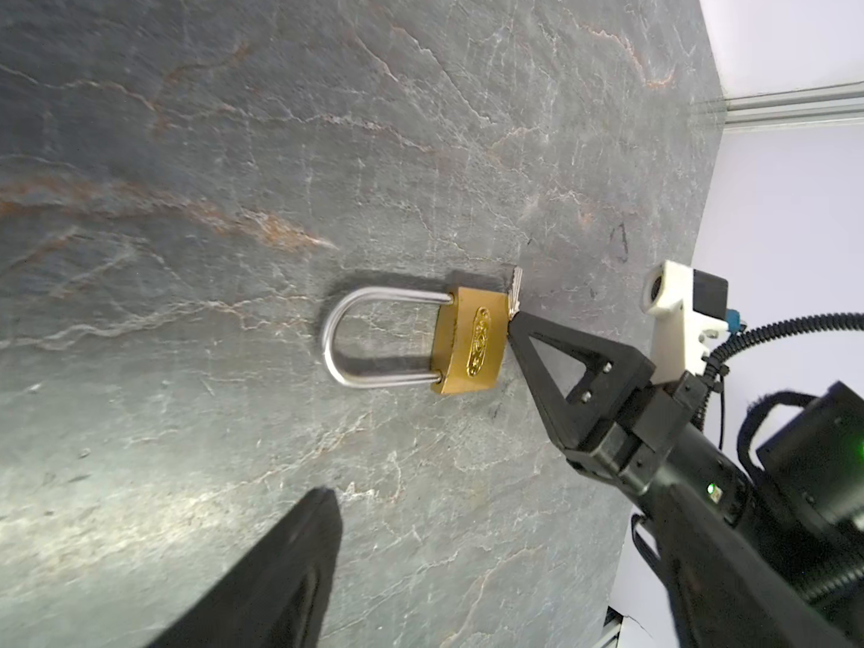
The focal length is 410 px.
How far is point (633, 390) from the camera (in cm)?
23.0
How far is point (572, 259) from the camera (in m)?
0.331
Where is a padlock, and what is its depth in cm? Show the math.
Location: (473, 318)
Endpoints: (419, 291), (431, 384)
Size in pixels = √((431 - 419)² + (384 - 291)²) = 94 px
Actual size ≈ 5.0 cm
Depth = focal length × actual size / size in pixels = 410 × 5.0 / 94 = 21.8 cm
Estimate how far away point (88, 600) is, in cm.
13.3
